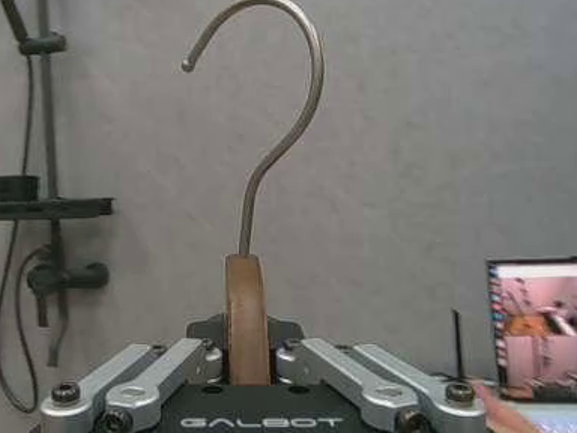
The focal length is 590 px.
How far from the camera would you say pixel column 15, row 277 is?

4.4 feet

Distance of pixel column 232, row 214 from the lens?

4.1 feet

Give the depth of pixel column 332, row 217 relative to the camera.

4.1 feet

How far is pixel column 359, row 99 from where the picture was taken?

4.0 feet

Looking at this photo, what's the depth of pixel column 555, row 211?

3.9 feet

